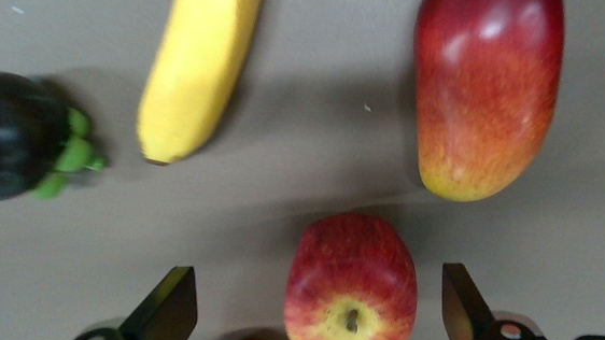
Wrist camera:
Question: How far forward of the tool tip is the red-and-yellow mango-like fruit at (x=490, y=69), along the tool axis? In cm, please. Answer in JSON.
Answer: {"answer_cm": 0.5}

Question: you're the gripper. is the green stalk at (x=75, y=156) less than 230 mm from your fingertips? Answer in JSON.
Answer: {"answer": true}

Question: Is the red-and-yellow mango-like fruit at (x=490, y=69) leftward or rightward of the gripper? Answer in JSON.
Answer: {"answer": "right"}

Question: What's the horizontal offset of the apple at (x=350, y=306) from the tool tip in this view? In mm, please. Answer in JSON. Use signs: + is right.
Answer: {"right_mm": 11}

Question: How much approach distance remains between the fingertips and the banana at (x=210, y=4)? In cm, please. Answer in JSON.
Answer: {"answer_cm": 2.4}

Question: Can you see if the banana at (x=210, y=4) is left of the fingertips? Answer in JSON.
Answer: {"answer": true}

